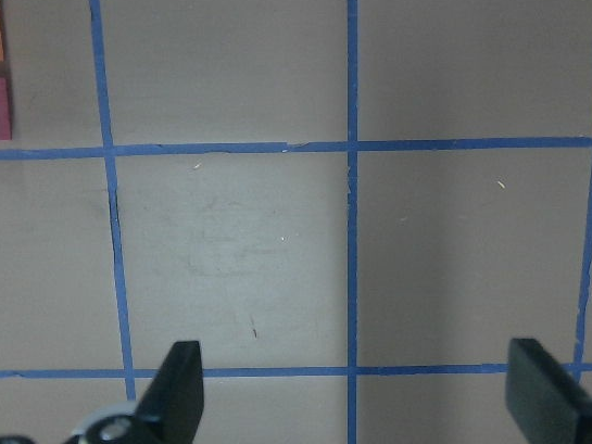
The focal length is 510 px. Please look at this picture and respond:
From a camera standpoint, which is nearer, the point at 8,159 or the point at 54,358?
the point at 8,159

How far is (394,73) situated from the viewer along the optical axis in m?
0.482

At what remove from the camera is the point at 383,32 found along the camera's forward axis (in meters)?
0.476

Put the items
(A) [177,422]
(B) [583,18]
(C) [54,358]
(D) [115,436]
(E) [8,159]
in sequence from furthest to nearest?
(C) [54,358]
(E) [8,159]
(B) [583,18]
(A) [177,422]
(D) [115,436]

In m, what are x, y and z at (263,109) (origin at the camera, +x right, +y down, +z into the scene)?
(-0.031, -0.110, 0.495)

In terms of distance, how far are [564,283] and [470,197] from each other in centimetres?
13.7

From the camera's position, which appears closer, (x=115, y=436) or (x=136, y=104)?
(x=115, y=436)

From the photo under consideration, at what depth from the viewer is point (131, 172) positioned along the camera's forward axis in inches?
20.23

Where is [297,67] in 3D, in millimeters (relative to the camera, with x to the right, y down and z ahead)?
(1, -147, 486)

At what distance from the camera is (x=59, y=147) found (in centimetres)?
51.3

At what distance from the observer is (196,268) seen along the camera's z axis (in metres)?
0.530

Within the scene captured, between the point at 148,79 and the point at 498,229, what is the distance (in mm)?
375

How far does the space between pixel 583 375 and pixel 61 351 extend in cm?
56.3

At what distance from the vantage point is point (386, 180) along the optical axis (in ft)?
1.650

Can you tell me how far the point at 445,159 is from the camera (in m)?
0.496

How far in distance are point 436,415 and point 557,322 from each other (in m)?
0.164

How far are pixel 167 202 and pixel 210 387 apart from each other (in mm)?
206

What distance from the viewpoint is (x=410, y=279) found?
1.711 feet

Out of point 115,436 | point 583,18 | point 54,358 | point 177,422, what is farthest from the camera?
point 54,358

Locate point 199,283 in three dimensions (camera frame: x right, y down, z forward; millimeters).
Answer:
(-100, 64, 533)

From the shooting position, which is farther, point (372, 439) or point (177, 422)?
point (372, 439)

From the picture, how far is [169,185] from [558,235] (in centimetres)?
39.6

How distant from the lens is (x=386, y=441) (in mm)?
558
